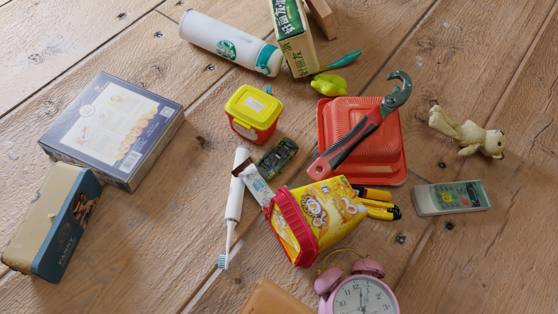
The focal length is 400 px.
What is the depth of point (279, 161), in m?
0.70
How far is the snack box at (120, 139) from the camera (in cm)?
71.9
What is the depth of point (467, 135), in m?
0.73
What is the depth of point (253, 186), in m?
0.67
